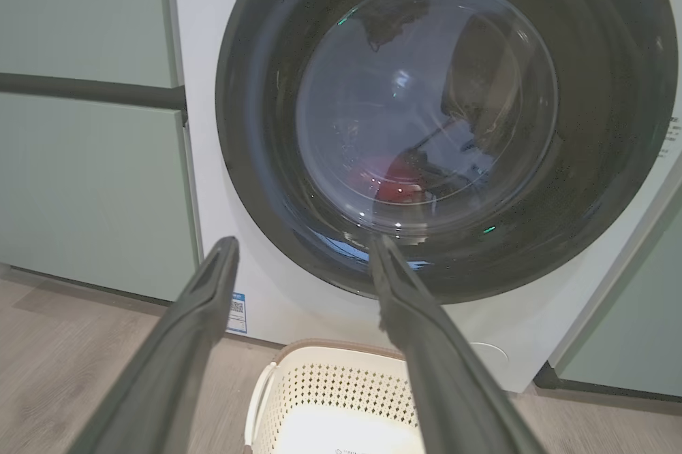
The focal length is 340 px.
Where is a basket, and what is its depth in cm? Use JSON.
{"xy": [331, 408], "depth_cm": 58.0}
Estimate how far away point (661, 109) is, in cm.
31.0
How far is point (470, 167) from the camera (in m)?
0.43
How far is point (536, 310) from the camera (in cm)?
50.2
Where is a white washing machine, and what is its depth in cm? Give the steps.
Position in the image: (431, 110)
Edges: (194, 180), (663, 180)
Size in pixels = 663 - 194 = 469 px
Real size ≈ 60.7 cm
Distance from the camera = focal length × real size / size in pixels = 340 × 60.7 / 469 = 44.0 cm
